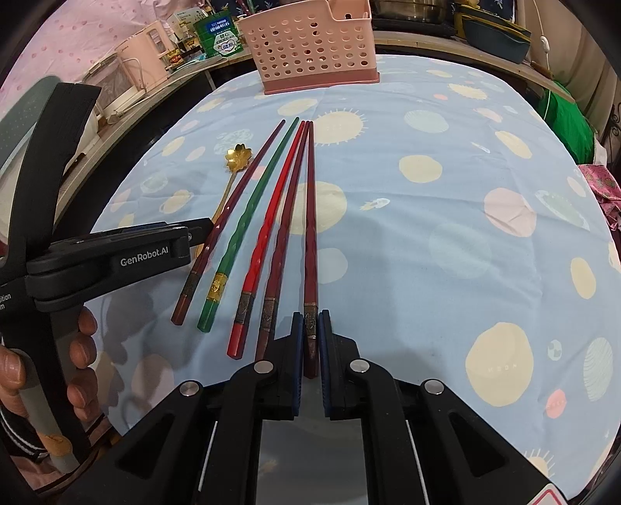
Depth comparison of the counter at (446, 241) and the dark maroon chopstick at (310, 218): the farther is the dark maroon chopstick.
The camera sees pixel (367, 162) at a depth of 18.1 cm.
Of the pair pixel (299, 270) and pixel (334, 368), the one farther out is pixel (299, 270).
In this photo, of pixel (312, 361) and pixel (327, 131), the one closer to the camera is pixel (312, 361).
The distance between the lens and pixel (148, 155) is 32.2 cm.
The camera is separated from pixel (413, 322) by 11.6 cm.
